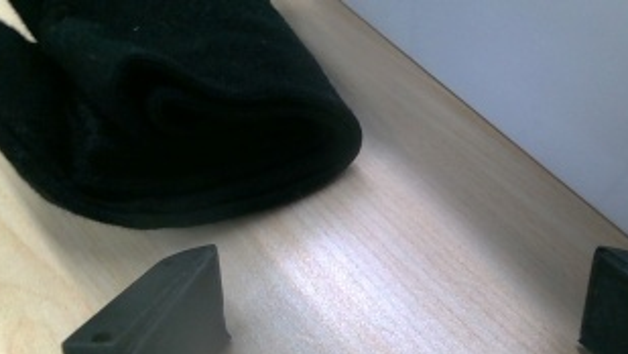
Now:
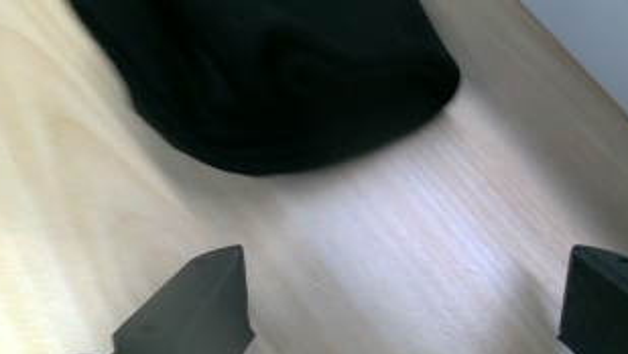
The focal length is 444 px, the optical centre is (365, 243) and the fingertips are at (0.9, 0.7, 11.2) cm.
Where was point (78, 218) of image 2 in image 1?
out of view
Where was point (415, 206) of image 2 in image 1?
[322, 261]
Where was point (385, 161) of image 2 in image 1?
[289, 217]
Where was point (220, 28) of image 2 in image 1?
[84, 64]
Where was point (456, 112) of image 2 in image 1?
[366, 169]
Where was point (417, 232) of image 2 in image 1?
[324, 290]
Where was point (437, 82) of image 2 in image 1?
[336, 130]
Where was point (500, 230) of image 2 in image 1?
[416, 283]
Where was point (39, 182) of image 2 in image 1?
out of view
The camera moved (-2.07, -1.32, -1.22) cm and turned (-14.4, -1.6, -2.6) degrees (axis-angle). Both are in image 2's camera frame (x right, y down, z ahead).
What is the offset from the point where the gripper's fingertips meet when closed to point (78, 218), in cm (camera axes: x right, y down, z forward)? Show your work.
In image 1: out of view, so can't triangulate
Depth ≈ 12.0 cm
Right of the camera = (x - centre x) * depth / focal length = (78 - 365) * 12.0 / 444 = -7.8 cm
Down from the camera = (y - centre y) * depth / focal length = (218 - 243) * 12.0 / 444 = -0.7 cm
From the fingertips = (right, down, depth) - fingertips = (-7.8, -0.7, 12.0) - (0.9, 0.7, 11.2) = (-8.7, -1.4, 0.8) cm
Would the fingertips close on that exact spot? no
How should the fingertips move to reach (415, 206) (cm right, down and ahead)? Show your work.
In image 1: (322, 261)
Lens distortion: small
Corrected for the turn = (322, 261) rotated by (14.4, 1.6, 2.6) degrees = (336, 146)
Disparity in x = 336 - 415 = -79 px
Pixels from centre = 336 - 365 = -29 px
Depth = (focal length * move right - pixels from centre * move ahead) / disparity = (444 * (-2.07) - (-29) * (-1.22)) / (-79) = (-919.08 - 35.38) / (-79) = -954.46 / (-79) = 12.1 cm
Right of the camera = (x - centre x) * depth / focal length = (415 - 365) * 12.1 / 444 = 1.4 cm
Down from the camera = (y - centre y) * depth / focal length = (206 - 243) * 12.1 / 444 = -1.0 cm
From the fingertips = (right, down, depth) - fingertips = (1.4, -1.0, 12.1) - (0.9, 0.7, 11.2) = (0.5, -1.7, 0.9) cm
Would the fingertips close on that exact spot? maybe
